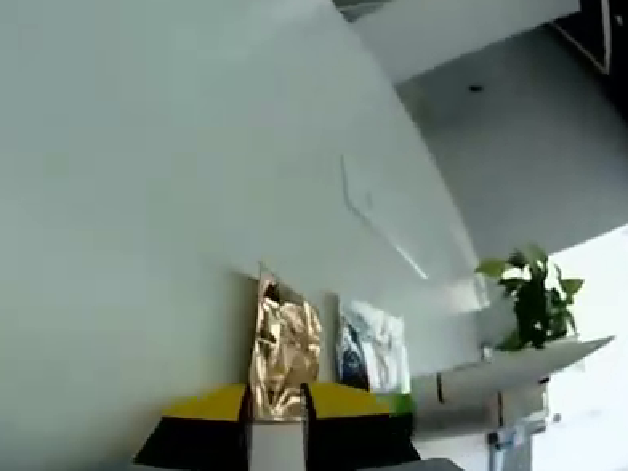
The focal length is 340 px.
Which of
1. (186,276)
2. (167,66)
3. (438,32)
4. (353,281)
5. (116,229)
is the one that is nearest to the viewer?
(116,229)

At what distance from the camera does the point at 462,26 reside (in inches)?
82.22

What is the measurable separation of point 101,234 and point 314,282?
0.411 ft

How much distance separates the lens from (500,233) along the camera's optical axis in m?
2.328

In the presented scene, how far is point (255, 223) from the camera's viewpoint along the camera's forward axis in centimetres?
16.6

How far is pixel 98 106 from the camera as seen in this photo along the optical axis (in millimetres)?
103

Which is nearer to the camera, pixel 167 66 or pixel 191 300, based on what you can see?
pixel 191 300

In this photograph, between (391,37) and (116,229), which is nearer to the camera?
(116,229)

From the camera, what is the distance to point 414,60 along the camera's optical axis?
2394 millimetres

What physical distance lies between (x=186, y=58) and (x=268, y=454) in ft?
0.653

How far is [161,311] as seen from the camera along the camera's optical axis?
106 mm

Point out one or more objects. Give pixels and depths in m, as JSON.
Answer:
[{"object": "green potted plant", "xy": [535, 298], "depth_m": 0.840}, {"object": "gold foil packet", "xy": [284, 345], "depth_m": 0.132}, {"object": "white round table", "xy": [50, 245], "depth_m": 0.077}]

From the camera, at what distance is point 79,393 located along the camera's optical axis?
71 millimetres

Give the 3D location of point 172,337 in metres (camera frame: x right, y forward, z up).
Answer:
(-0.048, 0.106, -0.035)

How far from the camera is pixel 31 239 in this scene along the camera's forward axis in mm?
72

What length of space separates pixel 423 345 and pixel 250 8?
1.244 ft

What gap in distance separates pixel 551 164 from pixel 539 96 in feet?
2.360

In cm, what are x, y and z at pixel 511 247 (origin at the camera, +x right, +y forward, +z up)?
(149.1, 224.4, -9.5)
